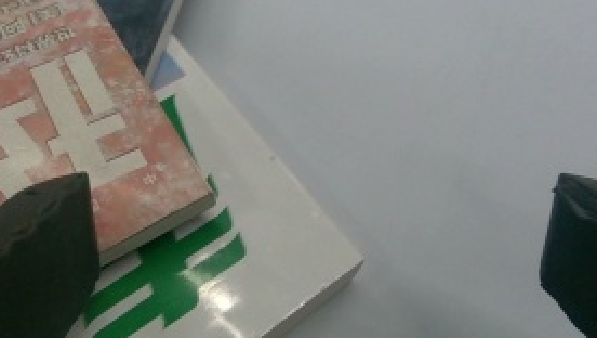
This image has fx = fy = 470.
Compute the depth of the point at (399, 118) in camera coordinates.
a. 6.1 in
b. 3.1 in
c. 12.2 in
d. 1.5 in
a.

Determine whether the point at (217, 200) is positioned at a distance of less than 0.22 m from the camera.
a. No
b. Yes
b.

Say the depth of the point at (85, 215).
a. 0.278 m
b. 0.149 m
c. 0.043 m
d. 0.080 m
d.

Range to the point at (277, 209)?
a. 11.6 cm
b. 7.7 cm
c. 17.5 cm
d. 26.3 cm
a.

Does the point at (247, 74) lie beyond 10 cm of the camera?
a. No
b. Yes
b.

